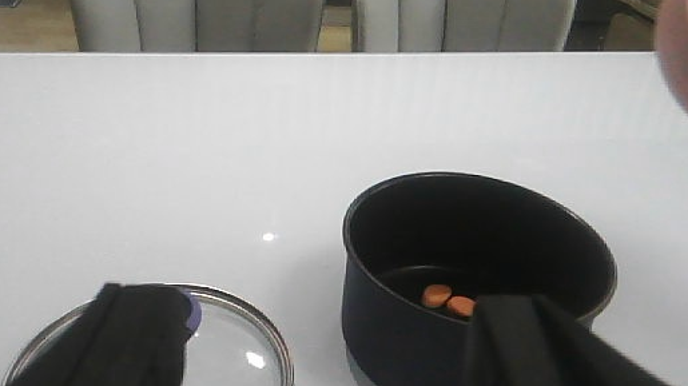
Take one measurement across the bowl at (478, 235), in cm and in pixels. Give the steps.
Actual span ≈ 17.3 cm
Edge pixels: (355, 360), (548, 197)
Span in the image = √((548 - 355)² + (360 - 197)²) = 253 px
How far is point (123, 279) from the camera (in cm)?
49.2
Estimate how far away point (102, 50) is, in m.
1.230
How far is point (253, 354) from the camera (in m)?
0.434
